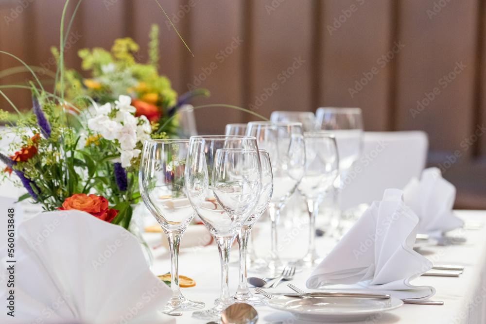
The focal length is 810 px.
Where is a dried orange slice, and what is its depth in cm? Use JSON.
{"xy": [182, 280], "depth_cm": 109.4}
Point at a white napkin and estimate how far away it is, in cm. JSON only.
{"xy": [378, 252], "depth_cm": 105.2}
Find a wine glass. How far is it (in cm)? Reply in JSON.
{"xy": [223, 194], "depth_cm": 92.2}
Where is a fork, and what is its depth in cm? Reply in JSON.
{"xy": [405, 301], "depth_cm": 97.8}
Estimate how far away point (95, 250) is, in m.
0.88
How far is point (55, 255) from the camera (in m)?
0.89
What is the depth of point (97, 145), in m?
1.10
